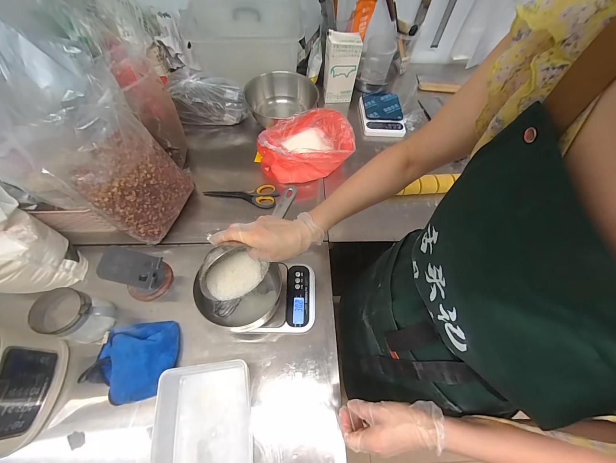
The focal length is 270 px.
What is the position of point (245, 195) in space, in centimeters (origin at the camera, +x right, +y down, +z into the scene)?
(-16.7, -9.6, 71.8)

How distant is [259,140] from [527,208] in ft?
1.974

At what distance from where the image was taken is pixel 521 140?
0.230 meters

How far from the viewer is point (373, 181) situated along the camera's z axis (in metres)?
0.421

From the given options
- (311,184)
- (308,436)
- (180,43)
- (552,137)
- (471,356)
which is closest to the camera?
(552,137)

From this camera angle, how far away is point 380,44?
90.6 centimetres

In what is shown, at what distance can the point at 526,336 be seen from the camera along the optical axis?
21.9cm

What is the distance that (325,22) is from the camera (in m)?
0.825

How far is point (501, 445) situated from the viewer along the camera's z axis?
31.6 centimetres

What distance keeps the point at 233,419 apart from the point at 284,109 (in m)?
0.833

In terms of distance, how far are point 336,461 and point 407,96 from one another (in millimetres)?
1152

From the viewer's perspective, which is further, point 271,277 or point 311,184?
point 311,184

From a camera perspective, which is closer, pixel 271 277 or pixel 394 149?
pixel 394 149

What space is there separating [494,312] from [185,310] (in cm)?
55.9

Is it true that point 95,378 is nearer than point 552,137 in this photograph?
No

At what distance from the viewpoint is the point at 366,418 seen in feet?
1.269

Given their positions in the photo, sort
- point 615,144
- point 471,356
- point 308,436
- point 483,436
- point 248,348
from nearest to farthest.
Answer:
point 615,144
point 471,356
point 483,436
point 308,436
point 248,348

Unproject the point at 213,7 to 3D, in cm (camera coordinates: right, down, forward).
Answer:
(-29.6, -70.3, 83.7)

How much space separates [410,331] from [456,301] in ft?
0.486

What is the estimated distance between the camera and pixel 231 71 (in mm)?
883

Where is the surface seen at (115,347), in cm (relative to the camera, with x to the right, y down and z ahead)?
(-35.6, 21.5, 49.2)

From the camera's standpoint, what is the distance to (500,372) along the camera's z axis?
9.75 inches

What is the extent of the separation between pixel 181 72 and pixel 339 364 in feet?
2.984
